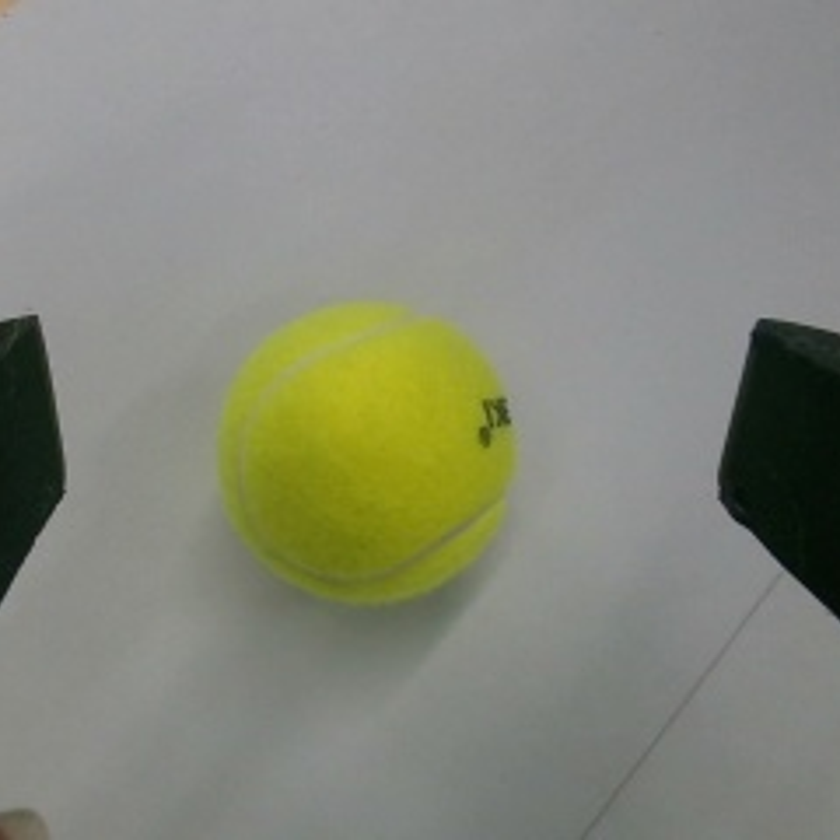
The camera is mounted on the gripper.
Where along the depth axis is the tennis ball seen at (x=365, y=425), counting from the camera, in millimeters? around 141 mm
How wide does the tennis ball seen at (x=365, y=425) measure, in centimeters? around 6.0 cm
